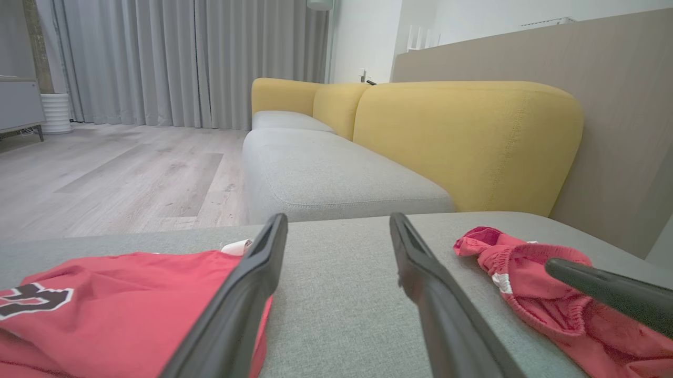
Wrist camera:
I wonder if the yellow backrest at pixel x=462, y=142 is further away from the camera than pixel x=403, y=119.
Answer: no
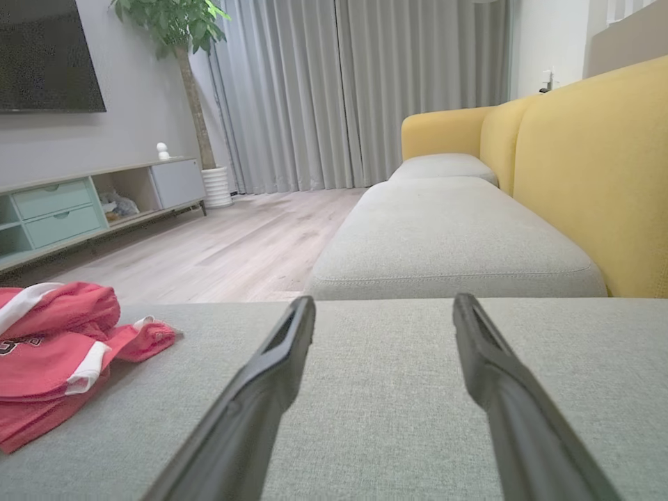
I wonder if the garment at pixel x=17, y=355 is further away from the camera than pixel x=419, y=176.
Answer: no
